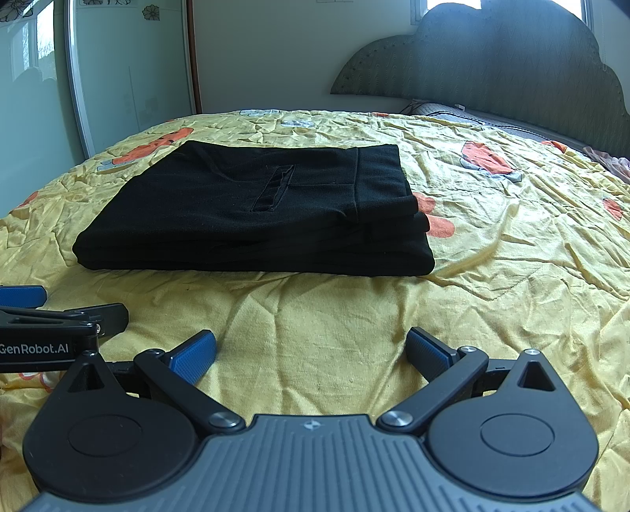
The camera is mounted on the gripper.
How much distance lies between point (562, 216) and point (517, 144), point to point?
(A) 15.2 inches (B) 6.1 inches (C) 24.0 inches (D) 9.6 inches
A
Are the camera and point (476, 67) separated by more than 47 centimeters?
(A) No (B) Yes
B
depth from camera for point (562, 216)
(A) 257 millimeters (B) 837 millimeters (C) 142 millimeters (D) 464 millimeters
A
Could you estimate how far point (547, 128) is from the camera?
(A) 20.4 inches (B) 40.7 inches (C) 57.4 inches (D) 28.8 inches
B
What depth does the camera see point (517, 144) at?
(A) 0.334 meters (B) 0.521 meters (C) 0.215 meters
B
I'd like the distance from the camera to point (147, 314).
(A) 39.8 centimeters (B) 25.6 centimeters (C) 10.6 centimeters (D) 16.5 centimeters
D
